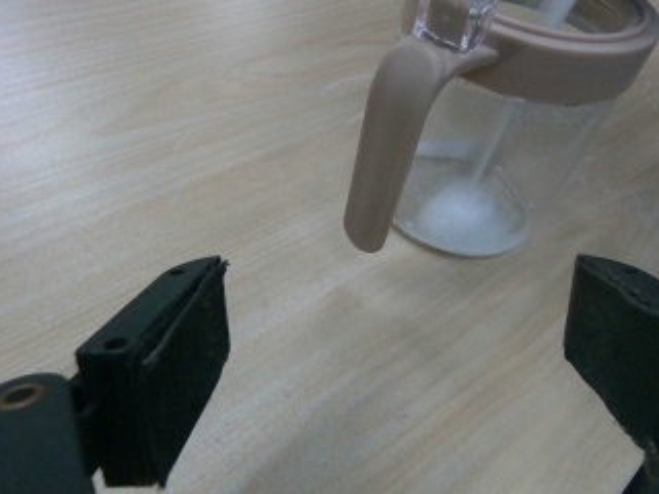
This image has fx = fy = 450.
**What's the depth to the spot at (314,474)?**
Around 13.2 cm.

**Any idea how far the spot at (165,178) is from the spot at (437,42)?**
Around 13.7 cm.

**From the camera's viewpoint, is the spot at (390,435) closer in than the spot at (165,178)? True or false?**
True.

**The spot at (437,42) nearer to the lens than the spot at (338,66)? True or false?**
True.

